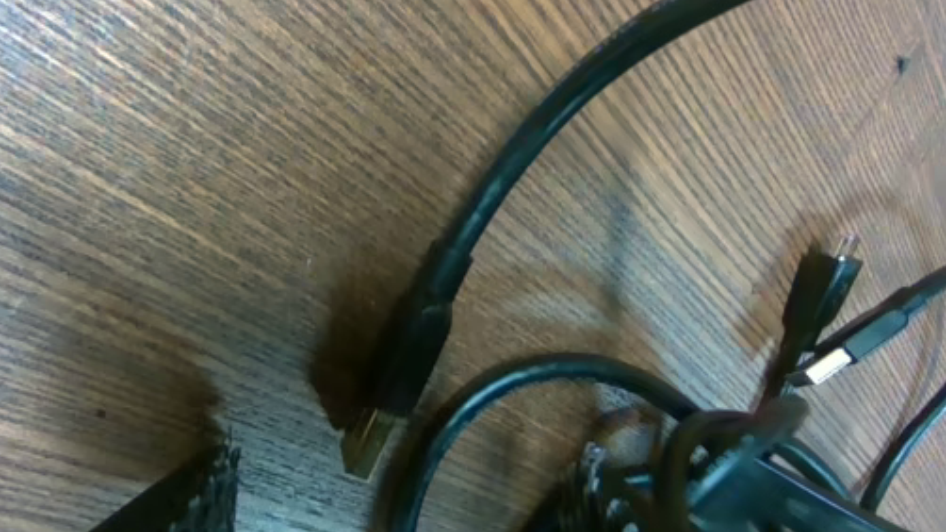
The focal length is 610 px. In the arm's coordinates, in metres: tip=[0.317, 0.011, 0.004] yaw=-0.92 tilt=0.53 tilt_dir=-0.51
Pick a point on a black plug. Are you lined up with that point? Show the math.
Black plug: pixel (413, 336)
Spot straight below the gripper: (361, 435)
Gap right in the image ~ 0.009 m
Gap up in the image ~ 0.017 m
Image right, in the arm's axes = (cos(yaw), sin(yaw)) = (cos(-0.92), sin(-0.92)) = (0.606, -0.796)
Image up, in the arm's axes = (-sin(yaw), cos(yaw)) = (0.796, 0.606)
Move = gap right * image right + gap up * image up = 0.009 * (0.606, -0.796) + 0.017 * (0.796, 0.606) = (0.019, 0.003) m
New position = tip + move = (0.317, 0.011) + (0.019, 0.003) = (0.336, 0.014) m
Distance to move = sqrt(0.019**2 + 0.003**2) = 0.019 m
Lined up (within 0.02 m)? 0.019 < 0.02, so yes
